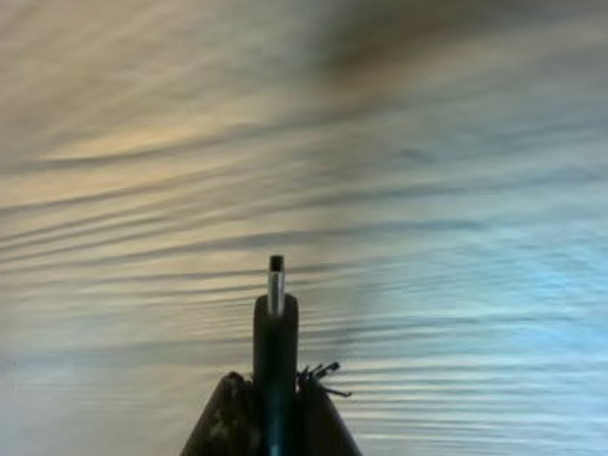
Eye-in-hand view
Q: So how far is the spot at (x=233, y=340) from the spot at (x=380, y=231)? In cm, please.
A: 6.4
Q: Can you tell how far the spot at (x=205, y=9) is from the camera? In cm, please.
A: 12.0
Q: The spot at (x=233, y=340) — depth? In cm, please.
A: 17.2
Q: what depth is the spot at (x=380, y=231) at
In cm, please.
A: 13.7
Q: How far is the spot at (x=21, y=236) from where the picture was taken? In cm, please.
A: 17.6
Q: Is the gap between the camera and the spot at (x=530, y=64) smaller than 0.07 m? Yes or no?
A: no
